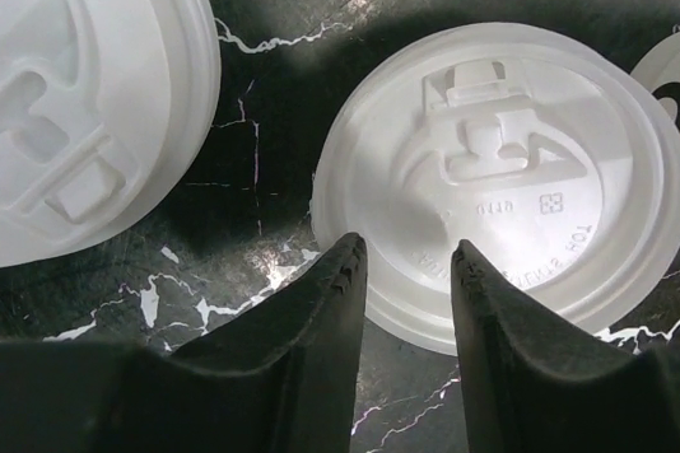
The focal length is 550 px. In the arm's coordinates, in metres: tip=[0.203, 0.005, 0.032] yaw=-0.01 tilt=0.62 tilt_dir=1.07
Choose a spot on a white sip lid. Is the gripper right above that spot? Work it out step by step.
White sip lid: pixel (504, 146)
Where the gripper would land: (403, 248)
Offset right in the image ≈ 0.023 m
Offset up in the image ≈ 0.029 m
Image right, in the arm's axes = (cos(yaw), sin(yaw)) = (cos(-0.01), sin(-0.01)) = (1.000, -0.010)
Image up, in the arm's axes = (-sin(yaw), cos(yaw)) = (0.010, 1.000)
Move = offset right × image right + offset up × image up = 0.023 × (1.000, -0.010) + 0.029 × (0.010, 1.000) = (0.023, 0.029) m
Target = tip + move = (0.203, 0.005) + (0.023, 0.029) = (0.226, 0.034) m
Distance to move = √(0.023² + 0.029²) = 0.037 m
Lined up (within 0.02 m)? 0.037 ≥ 0.02, so no
